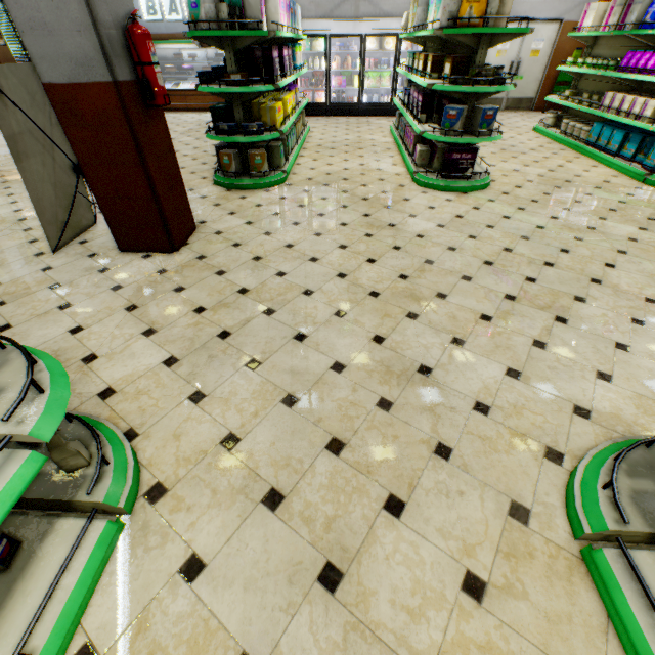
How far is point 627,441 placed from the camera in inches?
71.3

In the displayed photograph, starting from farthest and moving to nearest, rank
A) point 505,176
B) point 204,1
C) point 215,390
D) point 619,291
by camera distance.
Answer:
1. point 505,176
2. point 204,1
3. point 619,291
4. point 215,390

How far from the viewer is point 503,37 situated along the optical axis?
4.29 m

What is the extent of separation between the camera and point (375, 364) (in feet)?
7.91

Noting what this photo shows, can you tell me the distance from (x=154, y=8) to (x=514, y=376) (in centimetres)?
1986

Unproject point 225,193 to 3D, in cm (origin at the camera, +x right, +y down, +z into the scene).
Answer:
(-161, -212, 519)

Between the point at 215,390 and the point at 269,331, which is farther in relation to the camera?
the point at 269,331

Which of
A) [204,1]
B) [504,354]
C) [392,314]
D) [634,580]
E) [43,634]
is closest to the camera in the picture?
[43,634]

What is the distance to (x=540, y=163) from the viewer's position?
20.9 ft

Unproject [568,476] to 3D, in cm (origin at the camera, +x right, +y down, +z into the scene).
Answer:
(131, 81, 178)

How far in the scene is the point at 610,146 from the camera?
6.19 metres

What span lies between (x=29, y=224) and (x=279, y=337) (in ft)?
13.8

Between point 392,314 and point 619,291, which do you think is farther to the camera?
point 619,291

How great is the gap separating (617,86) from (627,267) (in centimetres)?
610

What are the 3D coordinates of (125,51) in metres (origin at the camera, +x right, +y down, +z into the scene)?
(-1.71, -2.33, 2.77)

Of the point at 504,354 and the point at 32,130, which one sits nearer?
the point at 504,354

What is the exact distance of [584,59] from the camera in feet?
23.2

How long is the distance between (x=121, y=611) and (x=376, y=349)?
1980 millimetres

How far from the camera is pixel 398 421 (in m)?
2.05

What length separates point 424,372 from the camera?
236cm

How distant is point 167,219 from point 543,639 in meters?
4.15

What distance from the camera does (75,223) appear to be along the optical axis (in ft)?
13.0

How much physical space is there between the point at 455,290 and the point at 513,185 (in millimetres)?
3515
